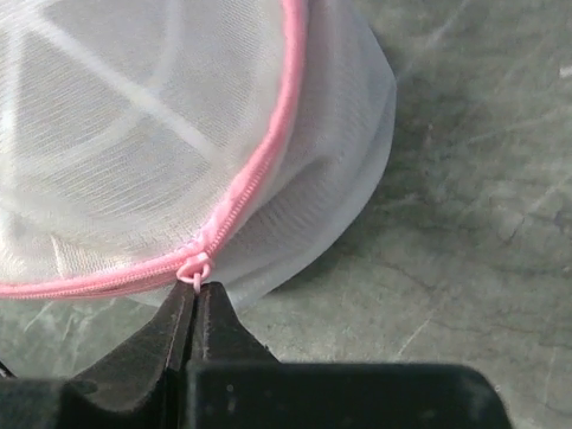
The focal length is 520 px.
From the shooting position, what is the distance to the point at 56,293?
14.3 centimetres

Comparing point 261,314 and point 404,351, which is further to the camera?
point 261,314

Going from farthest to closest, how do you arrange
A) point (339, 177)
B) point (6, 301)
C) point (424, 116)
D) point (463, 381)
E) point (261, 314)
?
1. point (6, 301)
2. point (261, 314)
3. point (424, 116)
4. point (339, 177)
5. point (463, 381)

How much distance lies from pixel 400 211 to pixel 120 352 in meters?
0.152

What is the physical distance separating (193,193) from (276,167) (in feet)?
0.079

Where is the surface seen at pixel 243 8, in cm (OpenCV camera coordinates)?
(-1.3, -5.9, 14.8)

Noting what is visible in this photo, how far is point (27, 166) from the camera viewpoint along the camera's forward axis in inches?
5.35

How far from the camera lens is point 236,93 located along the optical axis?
0.144 m

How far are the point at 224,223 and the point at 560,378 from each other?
128 millimetres

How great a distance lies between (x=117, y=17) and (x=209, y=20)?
2.6cm

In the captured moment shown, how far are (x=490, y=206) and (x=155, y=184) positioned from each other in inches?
5.00

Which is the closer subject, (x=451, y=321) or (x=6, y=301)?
(x=451, y=321)

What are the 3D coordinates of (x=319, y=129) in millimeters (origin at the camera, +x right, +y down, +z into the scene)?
(9, -25, 156)

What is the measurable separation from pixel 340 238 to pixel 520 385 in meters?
0.086

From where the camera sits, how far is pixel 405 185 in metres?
0.217

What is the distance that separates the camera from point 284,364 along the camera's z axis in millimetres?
35

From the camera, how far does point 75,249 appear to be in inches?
5.55

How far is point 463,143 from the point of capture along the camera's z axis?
0.686 ft

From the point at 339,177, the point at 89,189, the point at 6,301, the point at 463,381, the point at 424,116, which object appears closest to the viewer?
the point at 463,381

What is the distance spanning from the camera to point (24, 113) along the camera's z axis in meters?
0.135

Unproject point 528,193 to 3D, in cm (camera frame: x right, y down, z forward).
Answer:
(8.6, -0.7, 19.6)

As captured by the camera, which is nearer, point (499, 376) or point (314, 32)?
point (314, 32)

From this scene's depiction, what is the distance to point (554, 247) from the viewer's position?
190 millimetres
